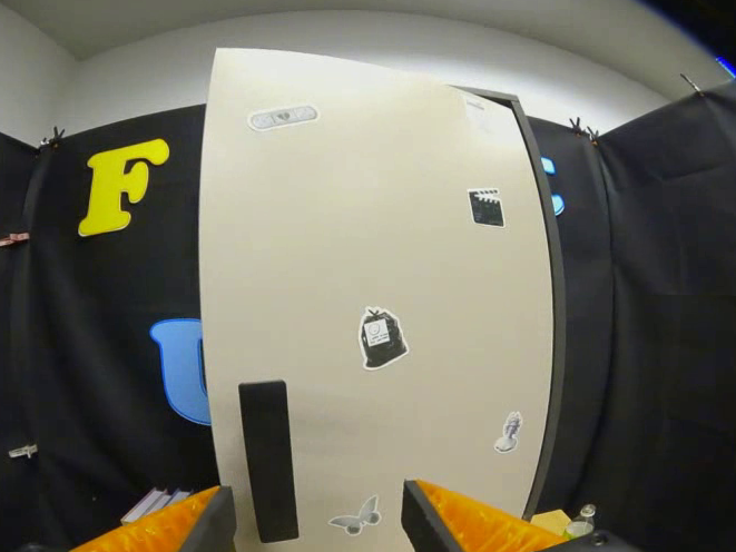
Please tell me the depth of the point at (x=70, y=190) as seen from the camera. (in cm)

Approximately 78.4 cm.

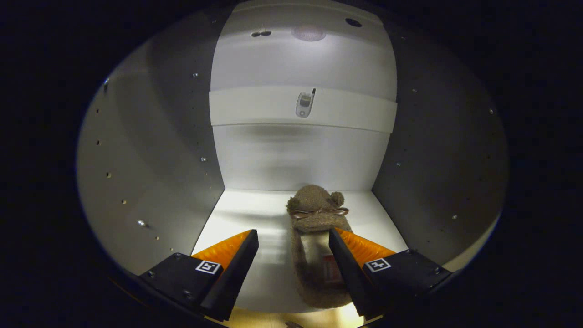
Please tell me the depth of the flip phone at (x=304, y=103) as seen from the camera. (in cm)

Approximately 23.1 cm.

